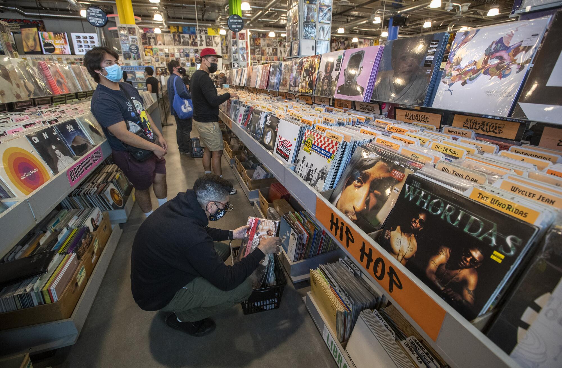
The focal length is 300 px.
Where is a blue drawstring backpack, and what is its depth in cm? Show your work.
Location: (182, 105)
Endpoints: (173, 80), (188, 118)
Apparent span = sqrt((188 - 173)^2 + (118 - 80)^2) = 41 px
Real span ≈ 50.2 cm
Distance from the camera = focal length * real span / apparent span = 300 * 50.2 / 41 = 367.3 cm
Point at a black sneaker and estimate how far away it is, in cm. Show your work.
Location: (191, 326)
Endpoints: (165, 321), (213, 329)
Apparent span = sqrt((213 - 165)^2 + (329 - 321)^2) = 49 px
Real span ≈ 25.1 cm
Distance from the camera = focal length * real span / apparent span = 300 * 25.1 / 49 = 153.7 cm
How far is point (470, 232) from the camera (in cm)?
81.5
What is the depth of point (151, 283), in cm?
137.9
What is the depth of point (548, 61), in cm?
101.4
